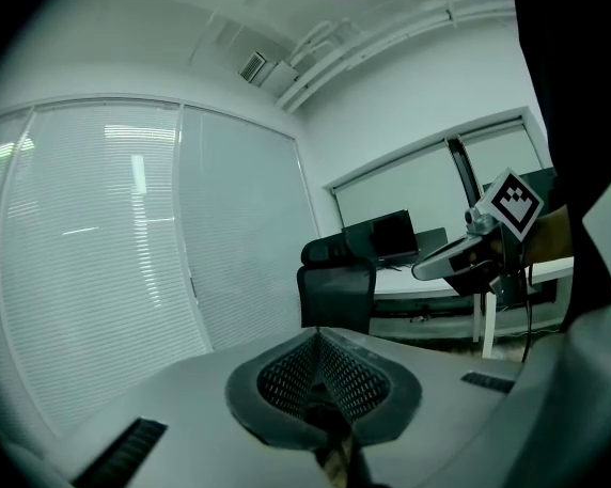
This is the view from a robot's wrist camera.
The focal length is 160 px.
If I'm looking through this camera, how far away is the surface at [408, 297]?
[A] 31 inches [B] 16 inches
[A] 31 inches

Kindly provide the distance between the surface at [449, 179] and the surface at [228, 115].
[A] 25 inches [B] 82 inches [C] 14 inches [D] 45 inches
[B] 82 inches

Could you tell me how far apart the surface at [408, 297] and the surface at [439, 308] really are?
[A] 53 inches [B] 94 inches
[A] 53 inches

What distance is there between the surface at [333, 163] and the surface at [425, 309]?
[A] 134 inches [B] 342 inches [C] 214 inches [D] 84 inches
[D] 84 inches

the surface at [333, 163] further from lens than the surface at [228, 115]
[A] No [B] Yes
[B] Yes

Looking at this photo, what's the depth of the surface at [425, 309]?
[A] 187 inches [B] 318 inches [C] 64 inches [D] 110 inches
[C] 64 inches

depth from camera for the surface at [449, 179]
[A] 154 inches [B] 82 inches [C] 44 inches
[C] 44 inches

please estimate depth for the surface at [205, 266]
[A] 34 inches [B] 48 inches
[A] 34 inches

